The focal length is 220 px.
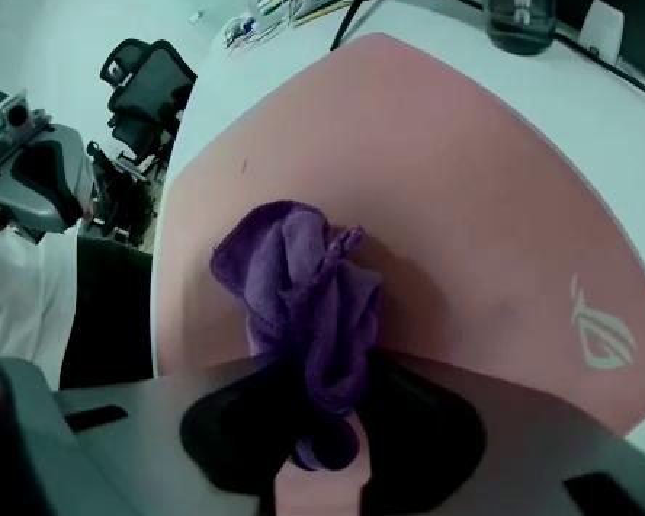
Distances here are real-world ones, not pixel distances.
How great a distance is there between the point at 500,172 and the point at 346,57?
0.775 ft

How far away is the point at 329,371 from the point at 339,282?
0.039 meters

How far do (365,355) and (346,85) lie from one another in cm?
24.4

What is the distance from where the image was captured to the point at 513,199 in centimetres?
9.7

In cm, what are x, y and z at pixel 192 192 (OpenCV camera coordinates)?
(-18.1, -8.8, 27.4)

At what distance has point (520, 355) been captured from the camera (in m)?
0.080

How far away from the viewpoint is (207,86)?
480 millimetres

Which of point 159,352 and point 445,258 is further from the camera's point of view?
point 159,352

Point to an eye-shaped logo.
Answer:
(600, 324)

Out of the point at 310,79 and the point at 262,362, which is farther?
the point at 310,79

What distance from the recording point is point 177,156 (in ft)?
1.214

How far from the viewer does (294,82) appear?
0.790 feet

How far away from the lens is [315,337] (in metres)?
0.087

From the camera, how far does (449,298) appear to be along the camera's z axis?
0.342 ft

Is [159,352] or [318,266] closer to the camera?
[318,266]

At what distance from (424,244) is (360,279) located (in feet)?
0.154

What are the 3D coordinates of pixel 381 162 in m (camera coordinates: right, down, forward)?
(0.042, -0.069, 0.145)

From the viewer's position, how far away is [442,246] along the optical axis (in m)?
0.112
